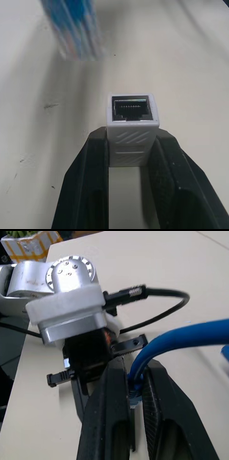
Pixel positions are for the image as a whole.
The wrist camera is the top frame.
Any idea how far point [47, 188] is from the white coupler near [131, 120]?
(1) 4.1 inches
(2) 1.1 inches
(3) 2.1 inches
3
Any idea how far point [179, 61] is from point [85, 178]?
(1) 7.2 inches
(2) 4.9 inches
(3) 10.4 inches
2
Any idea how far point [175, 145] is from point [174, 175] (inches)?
0.6 inches.
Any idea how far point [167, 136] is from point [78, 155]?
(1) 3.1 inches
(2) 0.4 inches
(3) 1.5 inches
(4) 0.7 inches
3
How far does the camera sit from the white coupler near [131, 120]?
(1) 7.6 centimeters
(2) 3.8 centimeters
1
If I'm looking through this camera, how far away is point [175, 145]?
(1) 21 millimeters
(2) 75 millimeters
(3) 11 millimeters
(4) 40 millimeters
2
